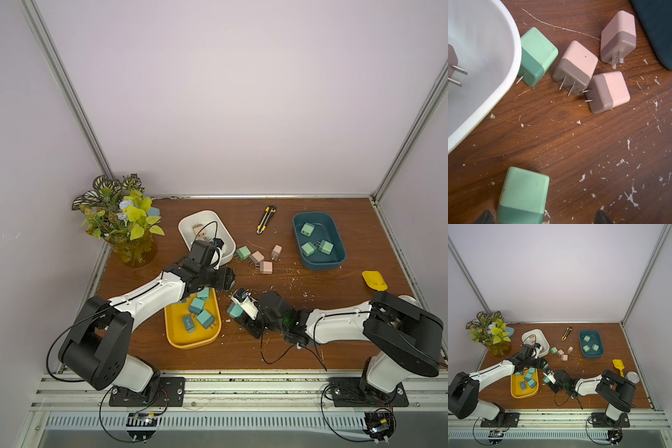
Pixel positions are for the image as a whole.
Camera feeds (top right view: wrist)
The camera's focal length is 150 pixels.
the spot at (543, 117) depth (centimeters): 18.2
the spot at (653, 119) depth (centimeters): 25.9
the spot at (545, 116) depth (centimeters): 18.4
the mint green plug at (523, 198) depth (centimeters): 12.8
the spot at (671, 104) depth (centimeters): 28.6
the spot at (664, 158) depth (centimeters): 25.0
